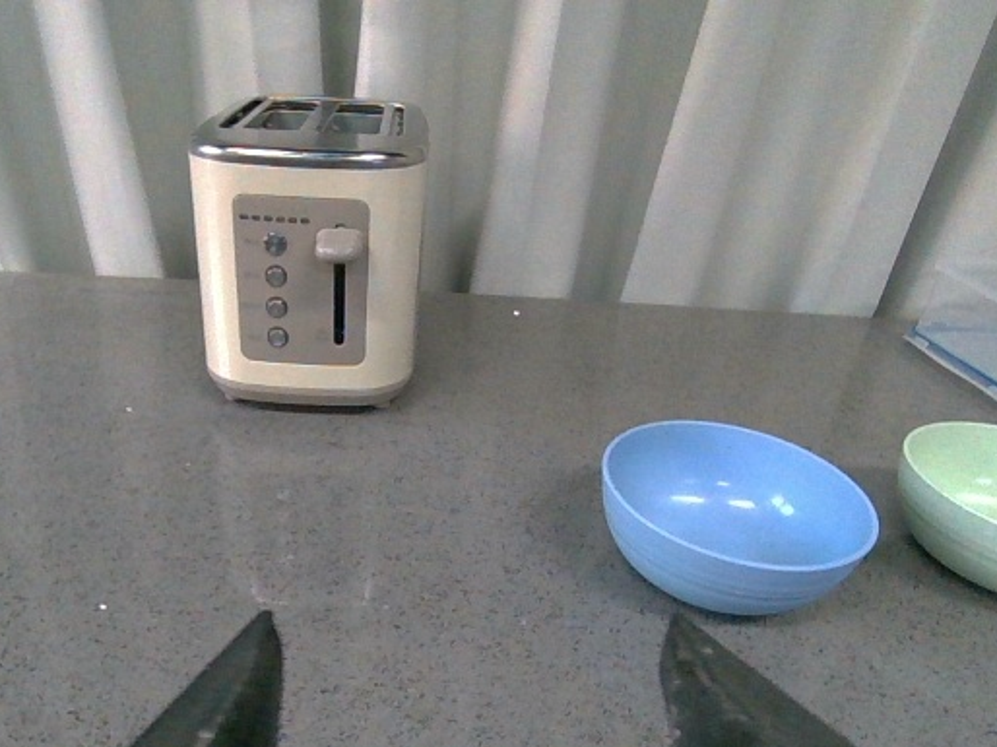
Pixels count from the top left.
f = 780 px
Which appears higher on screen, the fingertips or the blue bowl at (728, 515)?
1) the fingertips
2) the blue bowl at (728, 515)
2
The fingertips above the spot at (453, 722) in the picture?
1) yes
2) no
1
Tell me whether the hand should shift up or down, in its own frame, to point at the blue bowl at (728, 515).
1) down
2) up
1
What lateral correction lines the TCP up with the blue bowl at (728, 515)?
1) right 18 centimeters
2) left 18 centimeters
1
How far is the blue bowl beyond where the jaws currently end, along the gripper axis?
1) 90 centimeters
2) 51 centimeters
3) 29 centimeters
3
